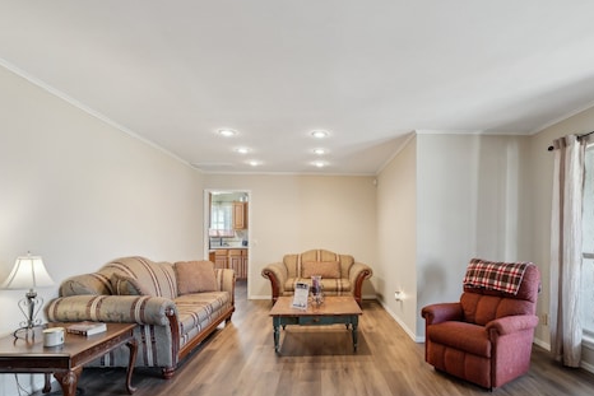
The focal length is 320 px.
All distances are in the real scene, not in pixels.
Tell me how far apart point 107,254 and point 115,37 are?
2384 millimetres

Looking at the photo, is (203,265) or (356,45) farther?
(203,265)

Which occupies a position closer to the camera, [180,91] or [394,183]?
[180,91]

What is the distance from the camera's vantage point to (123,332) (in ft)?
8.55

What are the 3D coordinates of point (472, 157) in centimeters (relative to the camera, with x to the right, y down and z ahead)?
(218, -49, 377)

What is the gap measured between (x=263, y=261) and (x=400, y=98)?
447 centimetres

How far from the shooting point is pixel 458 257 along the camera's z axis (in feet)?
12.0

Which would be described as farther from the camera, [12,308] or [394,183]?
[394,183]

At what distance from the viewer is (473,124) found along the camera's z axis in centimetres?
352

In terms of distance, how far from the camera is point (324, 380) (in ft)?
8.96

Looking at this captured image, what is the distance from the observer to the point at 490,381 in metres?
2.32

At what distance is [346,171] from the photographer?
6263 millimetres

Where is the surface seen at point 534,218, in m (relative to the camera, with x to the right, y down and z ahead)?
(2.91, 0.25, 3.57)

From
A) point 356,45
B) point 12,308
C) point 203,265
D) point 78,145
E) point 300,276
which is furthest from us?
point 300,276

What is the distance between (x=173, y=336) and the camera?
299cm

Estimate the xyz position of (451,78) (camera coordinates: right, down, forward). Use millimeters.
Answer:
(1250, -944, 2516)

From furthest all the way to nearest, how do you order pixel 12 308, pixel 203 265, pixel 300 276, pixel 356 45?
pixel 300 276, pixel 203 265, pixel 12 308, pixel 356 45

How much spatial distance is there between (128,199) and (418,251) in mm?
3600

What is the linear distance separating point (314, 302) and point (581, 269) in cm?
286

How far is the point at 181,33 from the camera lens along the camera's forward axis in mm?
2176

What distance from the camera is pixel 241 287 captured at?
27.3 feet

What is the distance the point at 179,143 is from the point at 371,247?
3.93 metres

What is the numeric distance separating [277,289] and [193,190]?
2461 millimetres
